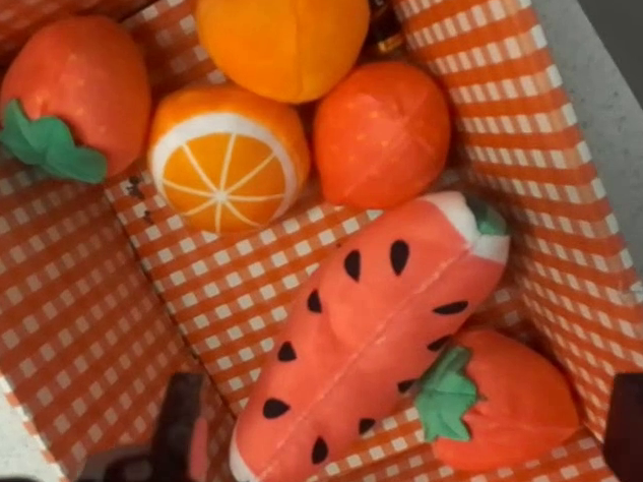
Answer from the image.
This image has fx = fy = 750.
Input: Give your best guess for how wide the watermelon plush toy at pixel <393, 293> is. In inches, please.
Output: 2.1
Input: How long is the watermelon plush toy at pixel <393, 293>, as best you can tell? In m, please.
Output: 0.132
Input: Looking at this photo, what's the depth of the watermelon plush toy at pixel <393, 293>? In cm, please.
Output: 24.8
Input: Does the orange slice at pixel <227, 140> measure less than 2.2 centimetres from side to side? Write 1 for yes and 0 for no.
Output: 0
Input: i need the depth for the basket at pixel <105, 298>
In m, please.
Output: 0.278
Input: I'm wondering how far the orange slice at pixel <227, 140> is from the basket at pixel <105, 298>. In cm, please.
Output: 7.8
